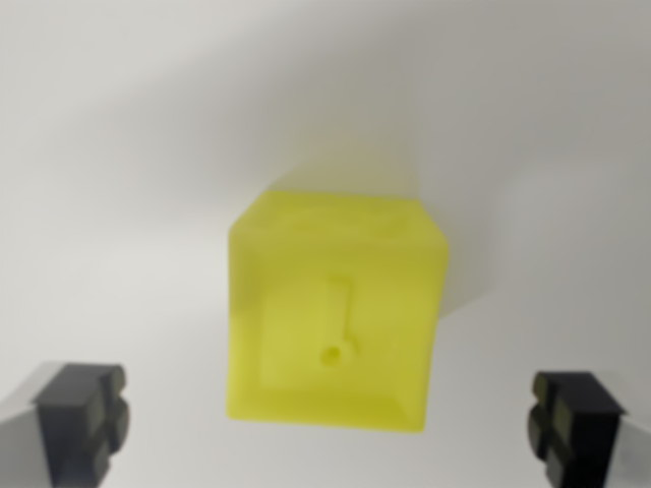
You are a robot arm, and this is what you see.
- Compared with point (626, 358), is point (219, 45) closer to the camera?
Options: No | Yes
- Yes
- Point (606, 343) from point (626, 358), distance?
- 1.0 centimetres.
- What distance separates point (630, 289) from the camera?
Options: 18.4 centimetres | 9.4 centimetres
- 18.4 centimetres
- Find the distance between point (235, 75) and point (219, 45).
- 1.0 centimetres.
- I want to know how far point (583, 271) is from the camera.
Options: 18.2 centimetres | 29.8 centimetres | 48.6 centimetres
- 18.2 centimetres
